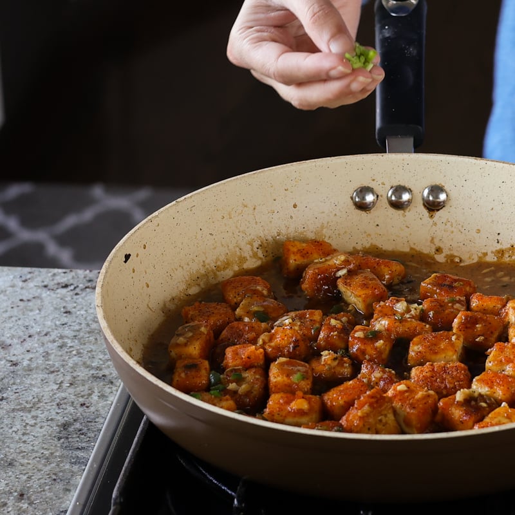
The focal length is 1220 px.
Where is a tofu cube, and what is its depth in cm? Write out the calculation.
Location: (441, 378)
Endpoints: (410, 375), (471, 379)
Size in the image = sqrt((471 - 410)**2 + (379 - 375)**2) = 61 px
Real size ~ 2.8 cm
Depth = focal length * real size / size in the image = 1220 * 2.8 / 61 = 56.0 cm
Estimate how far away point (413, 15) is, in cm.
69.1
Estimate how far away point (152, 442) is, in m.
0.52
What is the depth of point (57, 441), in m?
0.56
